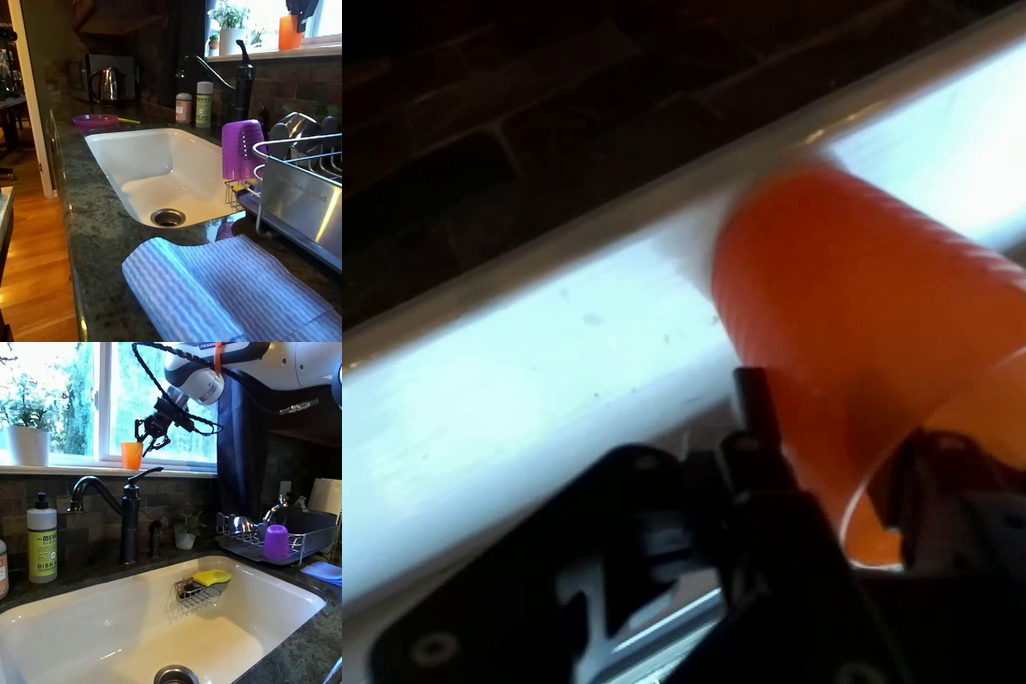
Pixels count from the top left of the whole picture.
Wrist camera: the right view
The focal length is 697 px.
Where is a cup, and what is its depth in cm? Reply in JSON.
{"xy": [876, 277], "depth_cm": 15.9}
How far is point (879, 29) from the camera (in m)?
0.27
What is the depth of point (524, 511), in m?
0.26
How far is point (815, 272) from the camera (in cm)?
17.1
